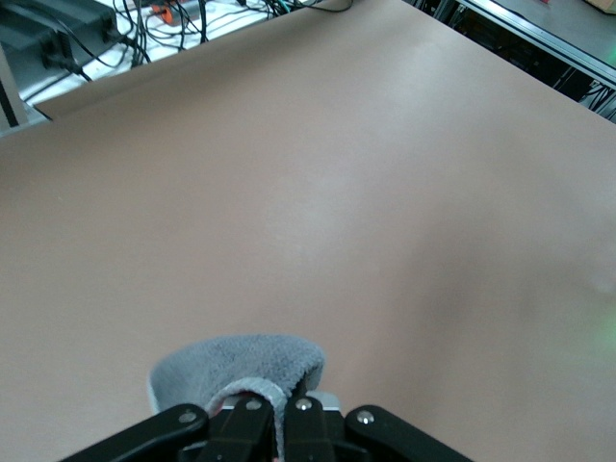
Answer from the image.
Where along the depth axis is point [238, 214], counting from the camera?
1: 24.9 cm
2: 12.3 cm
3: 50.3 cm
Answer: 3
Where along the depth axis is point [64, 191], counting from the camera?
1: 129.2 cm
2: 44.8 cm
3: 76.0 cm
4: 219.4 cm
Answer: 2
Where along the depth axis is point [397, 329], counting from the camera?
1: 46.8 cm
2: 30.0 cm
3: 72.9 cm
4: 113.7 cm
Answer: 1
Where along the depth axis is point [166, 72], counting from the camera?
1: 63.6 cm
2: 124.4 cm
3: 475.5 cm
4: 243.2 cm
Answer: 1
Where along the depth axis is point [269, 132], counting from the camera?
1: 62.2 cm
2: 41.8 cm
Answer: 1
